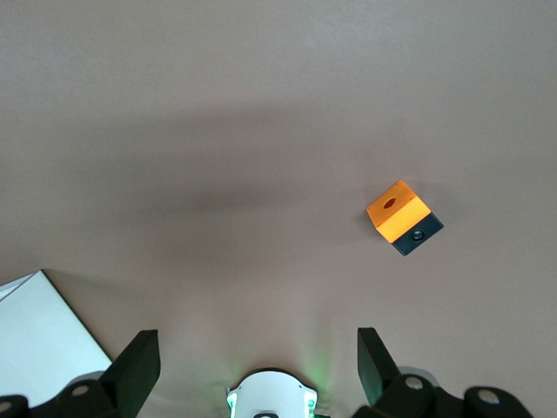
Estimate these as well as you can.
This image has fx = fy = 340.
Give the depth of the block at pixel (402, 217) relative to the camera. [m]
0.464 m
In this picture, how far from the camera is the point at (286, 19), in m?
0.437 m
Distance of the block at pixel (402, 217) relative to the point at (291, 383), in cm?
42.4 cm
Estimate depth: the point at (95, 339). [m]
0.666 m
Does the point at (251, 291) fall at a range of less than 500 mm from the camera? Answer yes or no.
no
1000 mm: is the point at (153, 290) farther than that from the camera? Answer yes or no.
no
